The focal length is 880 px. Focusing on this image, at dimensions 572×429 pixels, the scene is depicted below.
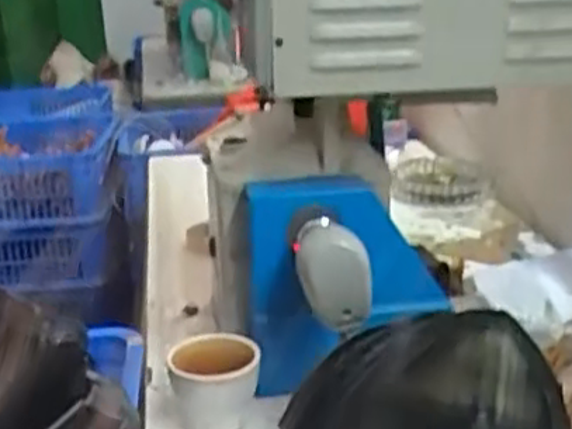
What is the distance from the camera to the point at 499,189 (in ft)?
4.376

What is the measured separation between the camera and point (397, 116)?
1546 mm

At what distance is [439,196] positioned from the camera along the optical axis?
1.328 meters

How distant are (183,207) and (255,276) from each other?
32.73 inches

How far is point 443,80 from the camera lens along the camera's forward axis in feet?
2.471

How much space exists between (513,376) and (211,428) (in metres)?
0.301

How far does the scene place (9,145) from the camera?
177.8cm

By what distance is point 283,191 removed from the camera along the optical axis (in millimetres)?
804

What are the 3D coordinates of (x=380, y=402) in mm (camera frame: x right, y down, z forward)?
(61, 123, 576)

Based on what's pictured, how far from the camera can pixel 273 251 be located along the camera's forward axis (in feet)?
2.592

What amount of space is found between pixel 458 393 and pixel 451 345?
3.0 centimetres

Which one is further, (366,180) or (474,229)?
(474,229)

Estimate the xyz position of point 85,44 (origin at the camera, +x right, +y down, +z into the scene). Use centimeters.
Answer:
(-66.0, -55.8, 285.4)

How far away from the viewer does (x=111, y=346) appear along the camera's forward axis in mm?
941

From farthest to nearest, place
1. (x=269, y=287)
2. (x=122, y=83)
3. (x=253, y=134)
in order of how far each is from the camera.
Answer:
(x=122, y=83), (x=253, y=134), (x=269, y=287)

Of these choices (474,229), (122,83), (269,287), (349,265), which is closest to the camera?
(349,265)

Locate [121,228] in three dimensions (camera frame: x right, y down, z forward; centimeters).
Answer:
(-33.3, 2.8, 176.6)

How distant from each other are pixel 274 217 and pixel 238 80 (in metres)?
1.199

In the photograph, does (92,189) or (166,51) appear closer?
(92,189)

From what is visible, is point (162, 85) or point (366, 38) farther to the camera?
point (162, 85)

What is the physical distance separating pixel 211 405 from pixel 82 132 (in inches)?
48.61

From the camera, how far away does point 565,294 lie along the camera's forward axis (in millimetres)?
919

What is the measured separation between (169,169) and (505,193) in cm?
64.0
